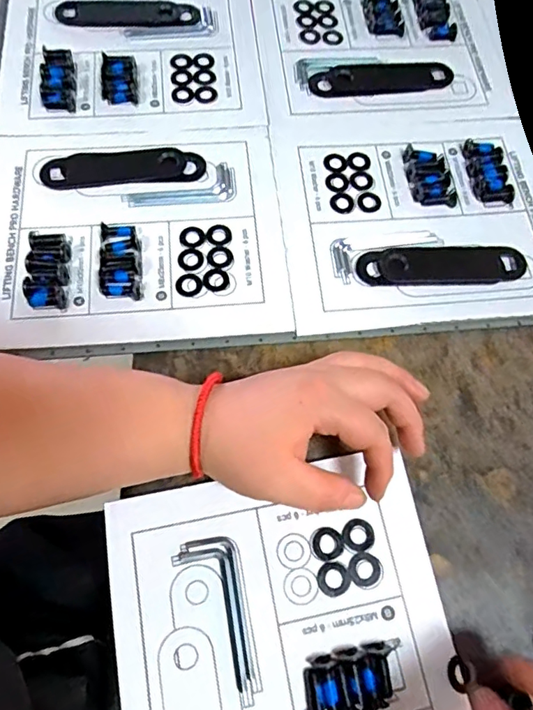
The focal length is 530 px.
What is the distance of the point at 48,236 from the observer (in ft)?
1.28

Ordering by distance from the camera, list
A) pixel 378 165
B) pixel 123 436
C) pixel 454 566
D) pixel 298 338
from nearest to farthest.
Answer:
pixel 123 436, pixel 454 566, pixel 298 338, pixel 378 165

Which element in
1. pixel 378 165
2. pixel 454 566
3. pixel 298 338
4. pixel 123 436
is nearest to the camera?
pixel 123 436

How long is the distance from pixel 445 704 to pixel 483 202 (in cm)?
35.5

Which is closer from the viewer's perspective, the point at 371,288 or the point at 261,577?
the point at 261,577

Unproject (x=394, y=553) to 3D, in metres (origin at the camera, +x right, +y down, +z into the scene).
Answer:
(0.079, 0.123, 0.326)

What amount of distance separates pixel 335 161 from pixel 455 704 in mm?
388

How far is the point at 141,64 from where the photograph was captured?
1.515ft

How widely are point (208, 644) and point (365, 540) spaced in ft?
0.36

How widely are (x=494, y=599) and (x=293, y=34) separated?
49.5cm

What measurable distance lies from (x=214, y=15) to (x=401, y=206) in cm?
26.2

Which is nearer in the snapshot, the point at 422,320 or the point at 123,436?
the point at 123,436

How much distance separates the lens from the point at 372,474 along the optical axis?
0.30 m

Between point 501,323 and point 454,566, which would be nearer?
point 454,566

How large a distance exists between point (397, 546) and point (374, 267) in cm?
19.9

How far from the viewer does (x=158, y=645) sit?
0.978ft

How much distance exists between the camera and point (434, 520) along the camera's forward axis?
338 millimetres

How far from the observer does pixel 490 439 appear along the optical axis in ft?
1.19

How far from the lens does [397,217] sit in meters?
0.42

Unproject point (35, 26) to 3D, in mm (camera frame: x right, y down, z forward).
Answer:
(-207, -296, 474)

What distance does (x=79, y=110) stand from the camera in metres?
0.45

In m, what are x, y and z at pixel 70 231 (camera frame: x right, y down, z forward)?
(-0.148, -0.093, 0.398)

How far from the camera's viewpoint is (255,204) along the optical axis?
16.38 inches
